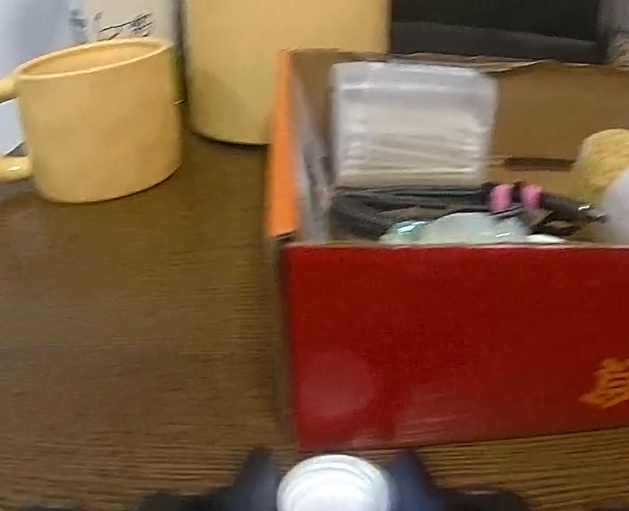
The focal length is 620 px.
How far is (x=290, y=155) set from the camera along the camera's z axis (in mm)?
185

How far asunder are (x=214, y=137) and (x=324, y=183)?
11.1cm

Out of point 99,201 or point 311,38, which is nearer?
point 99,201

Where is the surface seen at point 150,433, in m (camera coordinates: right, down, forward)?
(-0.052, 0.055, 0.184)

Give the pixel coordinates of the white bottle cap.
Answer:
(334, 503)

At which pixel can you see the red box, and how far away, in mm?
(506,332), 150 mm

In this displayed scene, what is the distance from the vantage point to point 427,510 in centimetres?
10.2

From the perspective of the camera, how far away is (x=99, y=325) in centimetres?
23.4

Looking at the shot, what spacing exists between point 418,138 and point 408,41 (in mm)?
215

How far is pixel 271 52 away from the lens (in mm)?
363

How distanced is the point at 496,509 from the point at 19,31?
27.48 inches

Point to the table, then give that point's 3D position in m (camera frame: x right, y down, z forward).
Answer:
[50, 357], at (-0.100, 0.037, 0.217)

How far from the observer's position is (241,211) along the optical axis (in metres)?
0.316

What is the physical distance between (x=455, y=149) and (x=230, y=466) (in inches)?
8.32

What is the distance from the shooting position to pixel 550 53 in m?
0.482

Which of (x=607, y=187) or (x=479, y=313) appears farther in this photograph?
(x=607, y=187)

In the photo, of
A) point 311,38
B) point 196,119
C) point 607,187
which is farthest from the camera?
point 196,119

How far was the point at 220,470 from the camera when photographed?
0.560 ft

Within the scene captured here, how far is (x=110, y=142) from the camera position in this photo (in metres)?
0.321

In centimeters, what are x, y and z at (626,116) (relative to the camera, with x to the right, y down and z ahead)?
(19.3, -9.1, 34.7)
